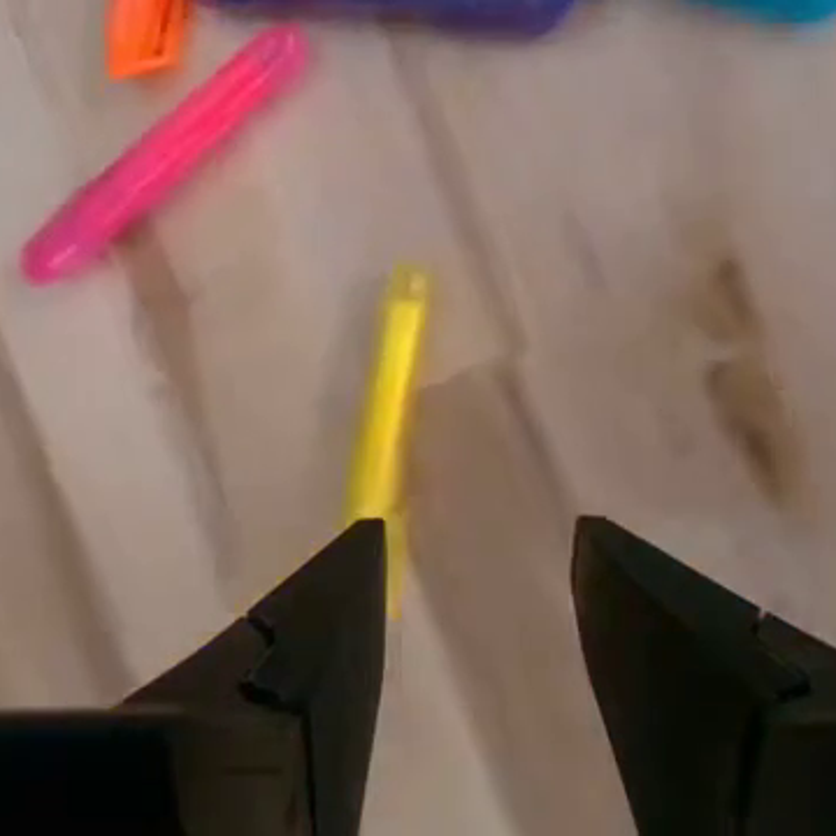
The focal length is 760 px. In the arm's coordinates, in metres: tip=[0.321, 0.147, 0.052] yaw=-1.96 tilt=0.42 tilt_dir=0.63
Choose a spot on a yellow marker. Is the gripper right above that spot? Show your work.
Yellow marker: at (372, 500)
Spot straight below the gripper: (559, 471)
Offset right in the image ≈ -0.040 m
Offset up in the image ≈ -0.008 m
Image right, in the arm's axes = (cos(yaw), sin(yaw)) = (cos(-1.96), sin(-1.96)) = (-0.379, -0.925)
Image up, in the arm's axes = (-sin(yaw), cos(yaw)) = (0.925, -0.379)
Move = offset right * image right + offset up * image up = -0.040 * (-0.379, -0.925) + (-0.008) * (0.925, -0.379) = (0.008, 0.040) m
Goal = tip + move = (0.321, 0.147) + (0.008, 0.040) = (0.329, 0.187) m
Distance to move = sqrt(0.008^2 + 0.040^2) = 0.041 m
Lined up (within 0.02 m)? 0.041 >= 0.02, so no
